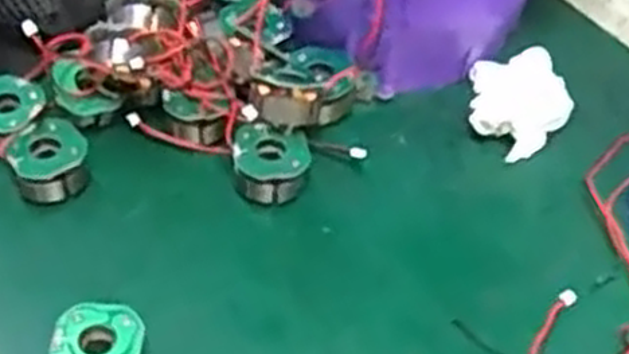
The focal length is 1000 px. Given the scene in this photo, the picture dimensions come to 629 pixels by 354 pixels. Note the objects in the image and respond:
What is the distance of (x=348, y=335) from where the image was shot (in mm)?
375

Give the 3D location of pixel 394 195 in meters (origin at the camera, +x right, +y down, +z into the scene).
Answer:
(0.033, 0.008, 0.422)

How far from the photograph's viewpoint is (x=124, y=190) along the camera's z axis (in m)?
0.416

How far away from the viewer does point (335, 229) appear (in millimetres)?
406

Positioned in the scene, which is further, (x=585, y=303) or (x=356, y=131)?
(x=356, y=131)

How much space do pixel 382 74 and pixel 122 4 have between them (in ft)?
0.389

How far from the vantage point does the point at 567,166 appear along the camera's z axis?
43.4cm

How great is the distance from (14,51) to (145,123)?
7.1 centimetres

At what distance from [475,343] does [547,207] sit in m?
0.076

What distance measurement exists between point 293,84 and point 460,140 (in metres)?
0.083

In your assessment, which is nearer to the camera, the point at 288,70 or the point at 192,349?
the point at 192,349

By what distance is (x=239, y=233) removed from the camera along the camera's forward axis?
40.3 cm

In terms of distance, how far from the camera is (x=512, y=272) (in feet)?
1.304

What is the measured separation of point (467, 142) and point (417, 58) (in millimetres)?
43

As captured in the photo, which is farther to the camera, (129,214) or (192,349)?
(129,214)

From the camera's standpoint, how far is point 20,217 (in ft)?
1.303

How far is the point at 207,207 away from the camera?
1.347ft

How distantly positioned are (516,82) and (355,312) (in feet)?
0.431

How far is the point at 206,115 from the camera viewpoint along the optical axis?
0.411 meters

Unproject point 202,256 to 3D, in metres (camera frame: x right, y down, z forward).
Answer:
(-0.045, 0.032, 0.395)

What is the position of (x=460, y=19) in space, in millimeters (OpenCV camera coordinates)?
(61, -66, 425)
